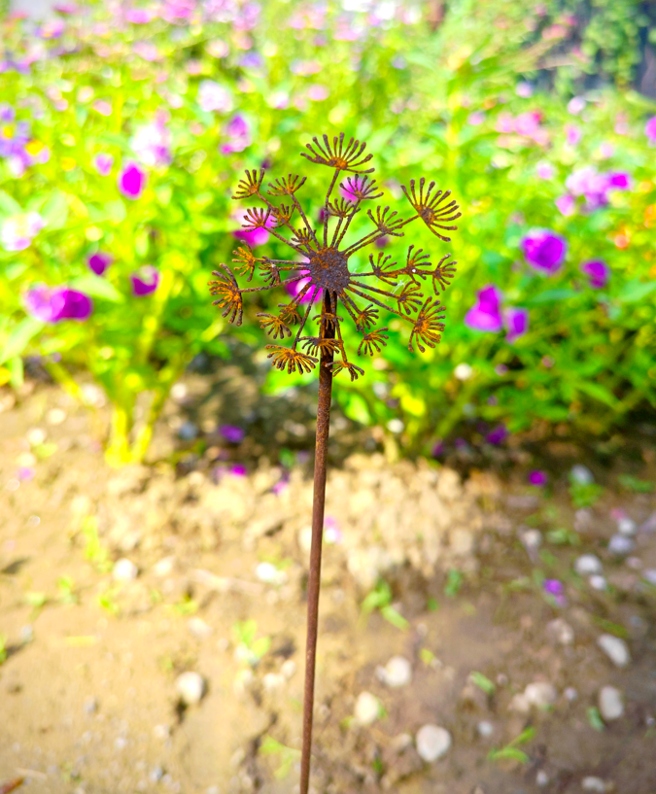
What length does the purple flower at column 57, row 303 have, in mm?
61 millimeters.
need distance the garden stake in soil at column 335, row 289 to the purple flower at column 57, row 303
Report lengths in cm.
41.1 centimeters.
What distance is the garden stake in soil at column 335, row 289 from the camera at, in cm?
47.8 centimeters.
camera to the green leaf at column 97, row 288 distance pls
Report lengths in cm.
80.8 centimeters.
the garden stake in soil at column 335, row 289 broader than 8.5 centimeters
Yes.
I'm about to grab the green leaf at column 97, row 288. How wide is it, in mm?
18 millimeters.
